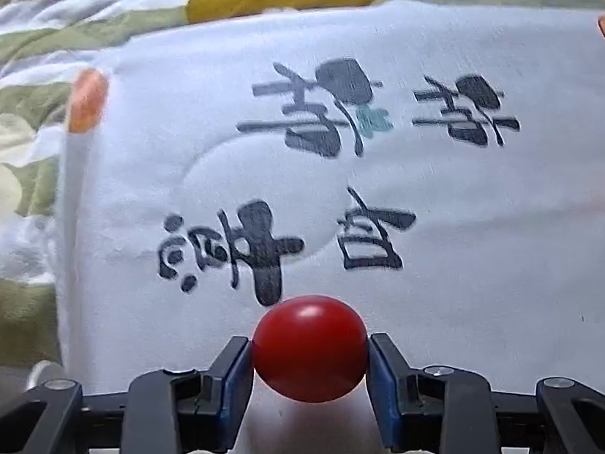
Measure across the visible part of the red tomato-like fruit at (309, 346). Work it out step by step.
Physical size ~ 2.9 cm
Edge pixels: (309, 296), (309, 402)
Size in the image = 402 - 296 = 106 px
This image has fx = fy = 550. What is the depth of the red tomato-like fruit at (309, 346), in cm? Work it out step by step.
Distance = focal length * physical size / size in the image = 550 * 2.9 / 106 = 15.0 cm
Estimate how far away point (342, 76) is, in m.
0.27
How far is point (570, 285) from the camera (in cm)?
19.3
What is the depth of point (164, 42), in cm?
28.8
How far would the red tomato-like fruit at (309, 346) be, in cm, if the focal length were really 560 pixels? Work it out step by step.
Distance = focal length * physical size / size in the image = 560 * 2.9 / 106 = 15.3 cm
